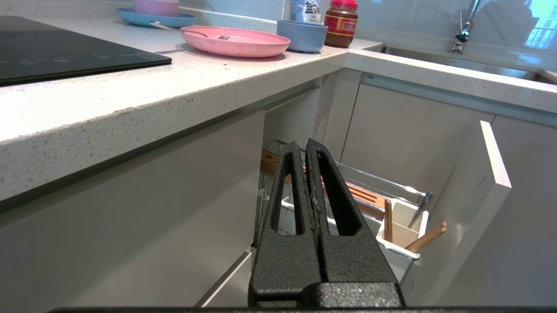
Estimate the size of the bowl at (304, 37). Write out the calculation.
Actual span ~ 10.7 cm
Edges: (277, 33), (324, 40)
Span in pixels = sqrt((324 - 277)**2 + (40 - 33)**2) = 48 px
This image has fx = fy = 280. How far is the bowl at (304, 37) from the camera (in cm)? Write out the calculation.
Depth = focal length * actual span / span in pixels = 280 * 10.7 / 48 = 62.4 cm
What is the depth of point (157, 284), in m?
0.391
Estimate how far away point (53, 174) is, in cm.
20.4
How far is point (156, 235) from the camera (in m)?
0.357
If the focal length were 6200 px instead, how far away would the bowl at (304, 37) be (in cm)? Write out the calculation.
Depth = focal length * actual span / span in pixels = 6200 * 10.7 / 48 = 1382.1 cm
